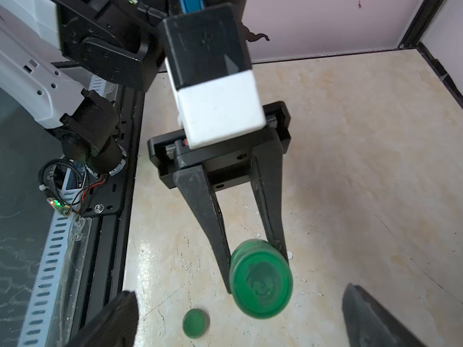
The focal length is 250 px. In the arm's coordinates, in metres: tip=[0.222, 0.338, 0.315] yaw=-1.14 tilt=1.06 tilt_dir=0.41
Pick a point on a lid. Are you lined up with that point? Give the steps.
Lid: pixel (260, 285)
Where the gripper would land if lowered straight down: (238, 312)
Gap right in the image ≈ 0.012 m
Gap up in the image ≈ 0.011 m
Image right, in the arm's axes = (cos(yaw), sin(yaw)) = (cos(-1.14), sin(-1.14)) = (0.418, -0.909)
Image up, in the arm's axes = (-sin(yaw), cos(yaw)) = (0.909, 0.418)
Move = gap right × image right + gap up × image up = 0.012 × (0.418, -0.909) + 0.011 × (0.909, 0.418) = (0.015, -0.006) m
Target = tip + move = (0.222, 0.338) + (0.015, -0.006) = (0.237, 0.332) m
Distance to move = √(0.015² + (-0.006)²) = 0.016 m
Lined up (within 0.02 m)? 0.016 < 0.02, so yes
